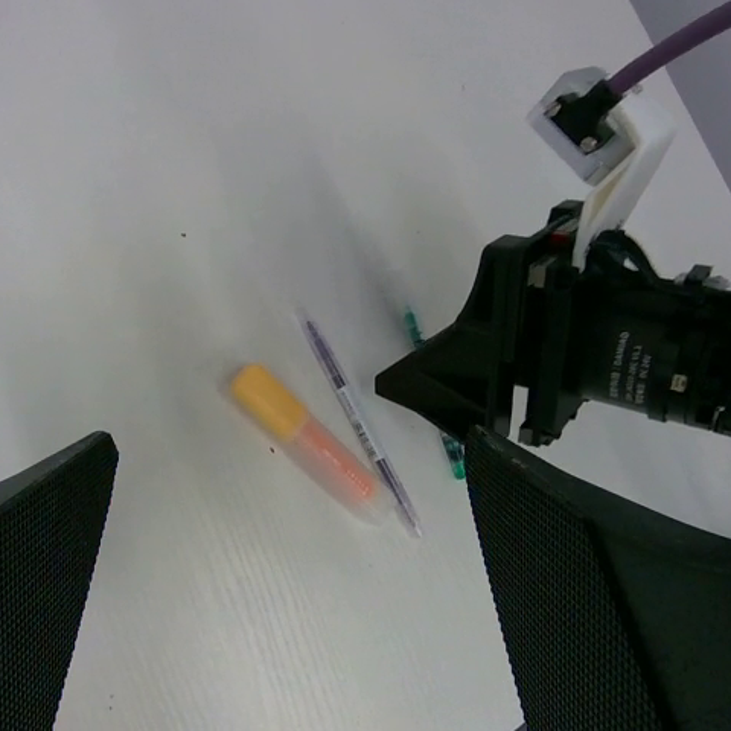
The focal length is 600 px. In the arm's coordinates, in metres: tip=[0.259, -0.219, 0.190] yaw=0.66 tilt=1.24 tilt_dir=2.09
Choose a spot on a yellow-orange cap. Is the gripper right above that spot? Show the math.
Yellow-orange cap: at (264, 396)
Going straight down, the gripper lands at: (162, 512)
Error right in the image ≈ 0.049 m
Error up in the image ≈ 0.063 m
Image right, in the arm's axes = (cos(yaw), sin(yaw)) = (cos(0.66), sin(0.66)) = (0.790, 0.613)
Image up, in the arm's axes = (-sin(yaw), cos(yaw)) = (-0.613, 0.790)
Move = error right · image right + error up · image up = 0.049 · (0.790, 0.613) + 0.063 · (-0.613, 0.790) = (0.000, 0.080) m
New position = tip + move = (0.259, -0.219) + (0.000, 0.080) = (0.259, -0.139) m
Distance to move = √(0.000² + 0.080²) = 0.080 m
Lined up (within 0.02 m)? 0.080 ≥ 0.02, so no
